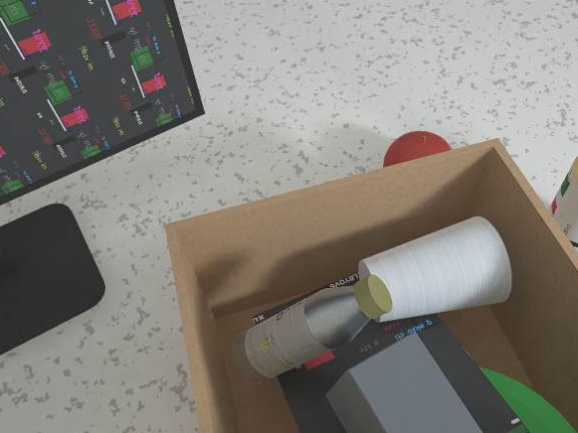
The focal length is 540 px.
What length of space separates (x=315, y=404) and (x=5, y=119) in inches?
14.49

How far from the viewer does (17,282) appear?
619mm

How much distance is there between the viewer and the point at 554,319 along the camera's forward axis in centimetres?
44.2

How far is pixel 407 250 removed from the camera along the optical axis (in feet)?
1.503

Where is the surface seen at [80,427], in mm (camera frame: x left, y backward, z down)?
(205, -523, 208)

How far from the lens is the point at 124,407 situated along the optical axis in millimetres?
531

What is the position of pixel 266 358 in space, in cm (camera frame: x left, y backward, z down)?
(1.8, -42.1, 11.2)

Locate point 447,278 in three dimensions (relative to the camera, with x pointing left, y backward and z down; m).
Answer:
(-0.131, -0.442, 0.052)

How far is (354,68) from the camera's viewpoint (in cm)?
81.3

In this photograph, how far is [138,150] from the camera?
0.745 meters

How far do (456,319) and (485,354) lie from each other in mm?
46

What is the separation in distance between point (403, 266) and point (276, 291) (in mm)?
168

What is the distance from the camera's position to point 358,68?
812 mm

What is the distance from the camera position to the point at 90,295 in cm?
60.1

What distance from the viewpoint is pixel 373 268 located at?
451 millimetres
